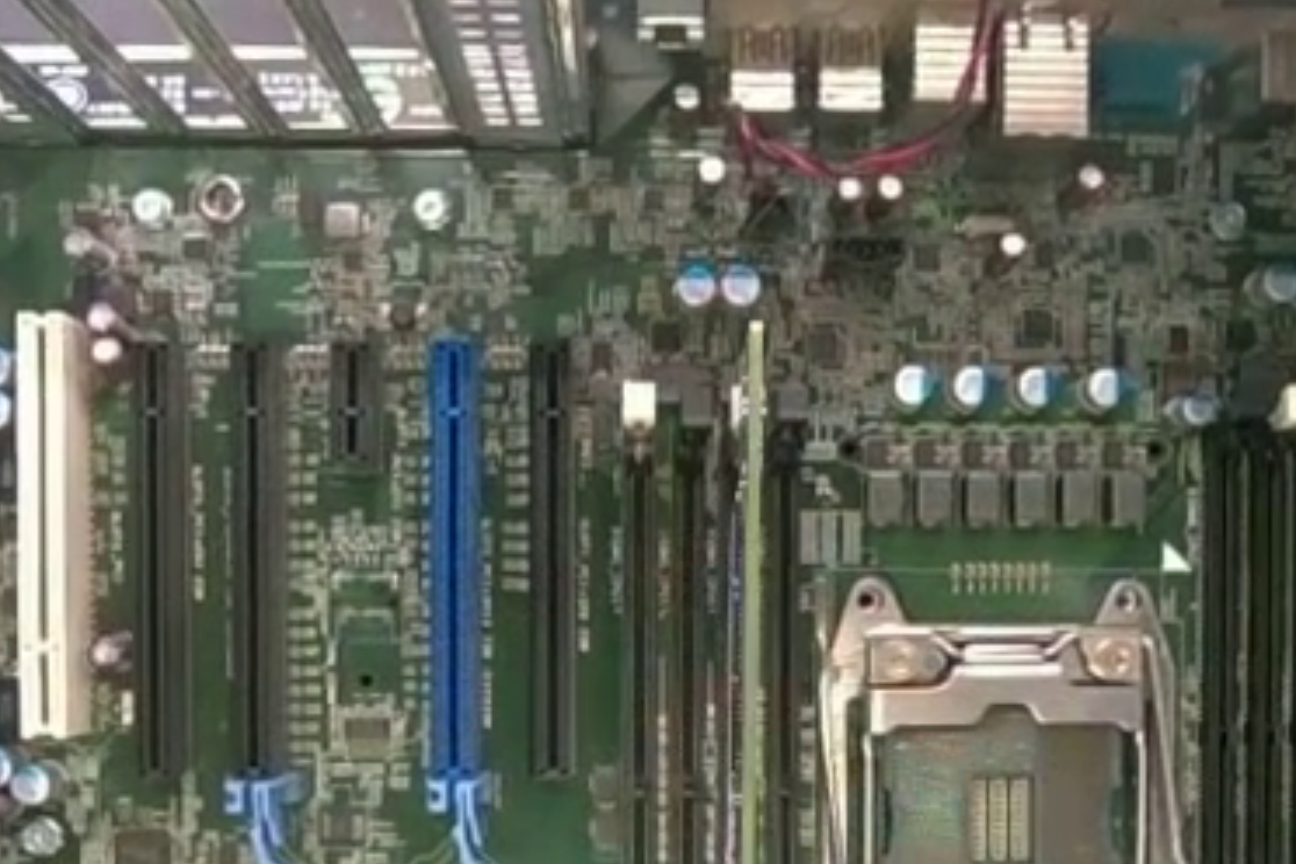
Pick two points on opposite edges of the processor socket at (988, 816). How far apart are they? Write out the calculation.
Real span ~ 7.7 cm
Edges: (825, 819), (1176, 813)
Span in pixels = sqrt((1176 - 825)**2 + (819 - 813)**2) = 351 px
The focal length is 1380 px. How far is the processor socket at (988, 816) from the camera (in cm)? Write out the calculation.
Depth = focal length * real span / span in pixels = 1380 * 7.7 / 351 = 30.3 cm
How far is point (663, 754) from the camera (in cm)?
29.4
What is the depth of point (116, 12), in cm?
22.7
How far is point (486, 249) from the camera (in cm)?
29.2
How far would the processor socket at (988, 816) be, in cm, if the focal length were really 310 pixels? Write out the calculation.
Depth = focal length * real span / span in pixels = 310 * 7.7 / 351 = 6.8 cm
